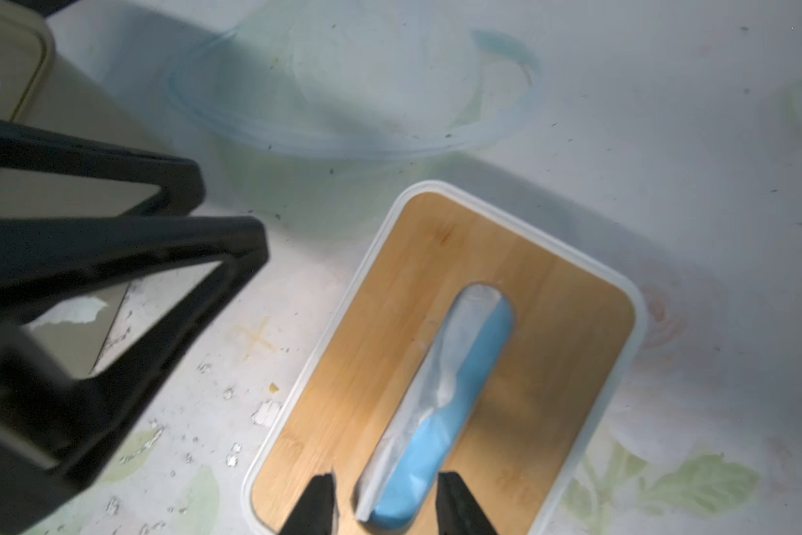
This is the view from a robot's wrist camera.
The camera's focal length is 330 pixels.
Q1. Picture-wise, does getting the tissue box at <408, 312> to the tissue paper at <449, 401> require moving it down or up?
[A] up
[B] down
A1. [B]

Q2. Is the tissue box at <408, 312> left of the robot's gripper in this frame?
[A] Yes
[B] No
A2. [B]

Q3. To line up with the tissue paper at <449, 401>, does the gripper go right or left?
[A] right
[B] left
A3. [A]

